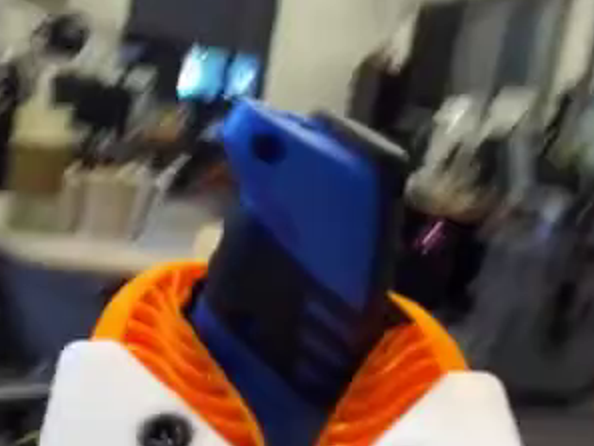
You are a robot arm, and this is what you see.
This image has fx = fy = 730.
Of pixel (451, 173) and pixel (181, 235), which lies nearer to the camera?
Pixel (181, 235)
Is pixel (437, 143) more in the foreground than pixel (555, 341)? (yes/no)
No
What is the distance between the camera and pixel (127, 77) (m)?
About 6.21 m
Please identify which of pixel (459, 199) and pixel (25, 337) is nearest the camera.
Pixel (25, 337)
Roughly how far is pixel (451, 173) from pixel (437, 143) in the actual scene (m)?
About 0.32 m
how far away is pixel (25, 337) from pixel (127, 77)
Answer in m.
About 5.04 m
